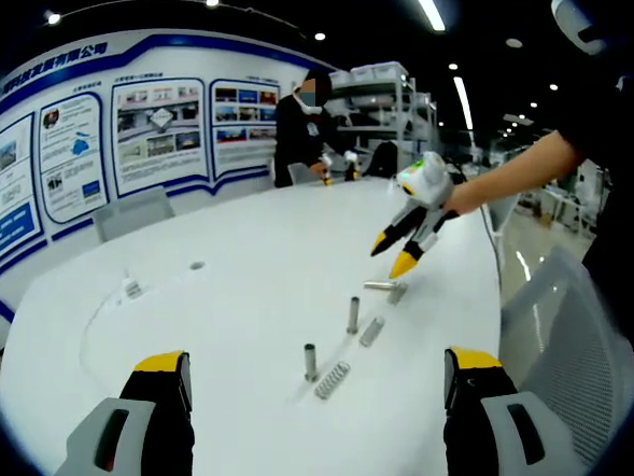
Euclidean distance the surface at [481, 138] to the surface at [344, 355]: 18 feet
the surface at [255, 152] depth estimate: 8 feet
the surface at [493, 144] depth estimate: 12 feet
the surface at [193, 196] depth value: 7 feet
the surface at [481, 138]/the surface at [413, 137] farther from lens: The surface at [481, 138]
